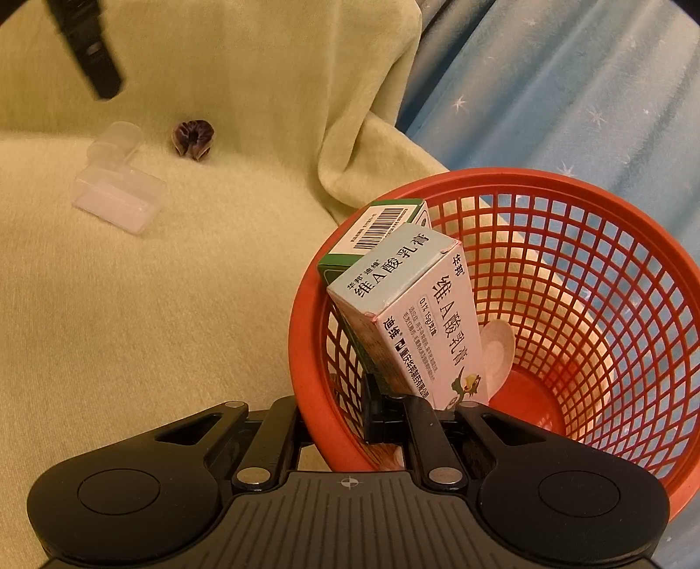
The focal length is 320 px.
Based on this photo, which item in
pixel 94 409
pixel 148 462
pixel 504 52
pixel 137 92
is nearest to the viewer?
pixel 148 462

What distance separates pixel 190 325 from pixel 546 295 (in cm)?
25.8

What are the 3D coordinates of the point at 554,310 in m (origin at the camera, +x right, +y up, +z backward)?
(0.140, -0.004, -0.196)

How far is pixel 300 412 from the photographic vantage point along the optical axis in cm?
9.4

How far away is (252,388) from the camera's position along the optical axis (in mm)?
231

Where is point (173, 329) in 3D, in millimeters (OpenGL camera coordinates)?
(-131, -18, -226)

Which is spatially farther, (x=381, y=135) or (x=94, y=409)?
(x=381, y=135)

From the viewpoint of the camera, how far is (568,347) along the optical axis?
0.200 metres

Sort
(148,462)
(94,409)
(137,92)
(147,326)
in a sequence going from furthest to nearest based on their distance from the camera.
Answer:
(137,92) > (147,326) > (94,409) > (148,462)

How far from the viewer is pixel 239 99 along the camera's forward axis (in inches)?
14.65

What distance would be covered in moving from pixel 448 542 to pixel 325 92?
1.589 feet

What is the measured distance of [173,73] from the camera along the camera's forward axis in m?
0.289

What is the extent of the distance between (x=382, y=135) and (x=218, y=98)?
0.238m

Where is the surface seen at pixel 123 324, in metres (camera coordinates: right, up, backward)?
(-0.161, -0.014, -0.199)

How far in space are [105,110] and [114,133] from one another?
3.3 cm

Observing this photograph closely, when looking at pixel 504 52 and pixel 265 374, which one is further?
pixel 504 52

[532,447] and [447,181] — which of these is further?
[447,181]

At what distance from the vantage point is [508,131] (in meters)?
0.436

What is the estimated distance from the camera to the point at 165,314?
0.228 m

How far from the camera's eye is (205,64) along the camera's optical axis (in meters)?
0.308

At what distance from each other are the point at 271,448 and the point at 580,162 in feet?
1.701

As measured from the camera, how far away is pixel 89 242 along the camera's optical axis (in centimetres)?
21.2

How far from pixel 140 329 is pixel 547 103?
578mm
